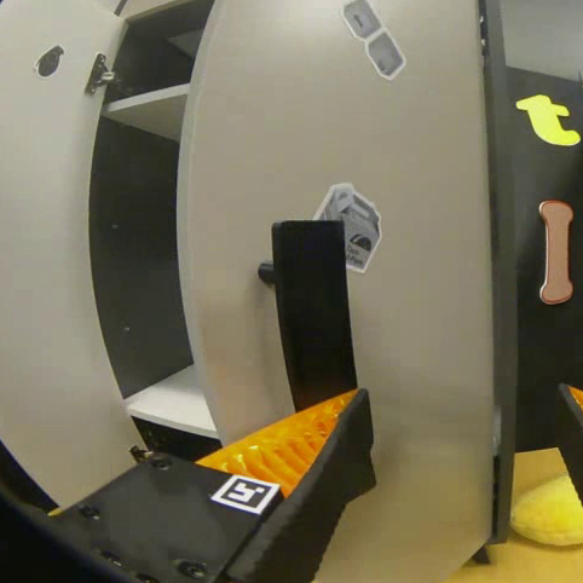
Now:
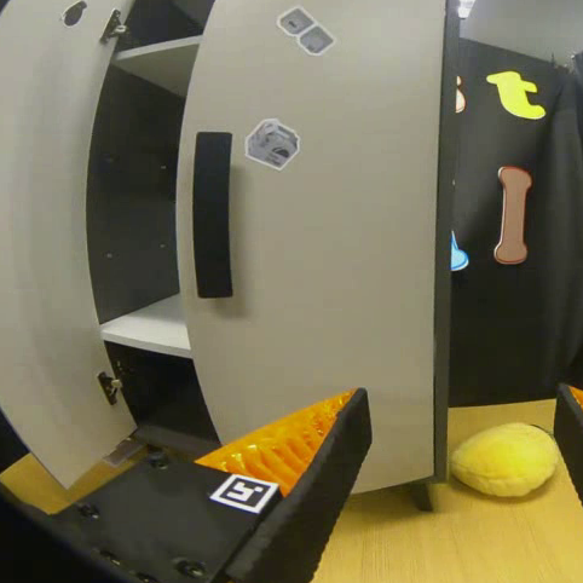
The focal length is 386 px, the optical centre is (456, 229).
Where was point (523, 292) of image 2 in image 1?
[570, 332]
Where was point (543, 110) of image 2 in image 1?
[577, 135]
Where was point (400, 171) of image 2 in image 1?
[454, 246]
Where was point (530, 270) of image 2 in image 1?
[576, 308]
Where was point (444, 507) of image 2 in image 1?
[503, 559]
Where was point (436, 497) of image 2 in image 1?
[493, 551]
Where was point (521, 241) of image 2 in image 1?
[567, 278]
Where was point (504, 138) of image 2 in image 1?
[541, 168]
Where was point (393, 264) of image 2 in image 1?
[452, 354]
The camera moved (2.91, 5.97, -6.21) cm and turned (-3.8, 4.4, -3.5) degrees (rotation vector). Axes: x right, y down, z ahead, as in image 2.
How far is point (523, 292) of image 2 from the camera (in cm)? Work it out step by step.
Same point in image 1: (570, 332)
Lens distortion: too large to triangulate
Depth by eye ≈ 112.8 cm
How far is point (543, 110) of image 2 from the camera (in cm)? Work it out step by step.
Same point in image 1: (577, 135)
Lens distortion: too large to triangulate
Depth by eye ≈ 131.2 cm
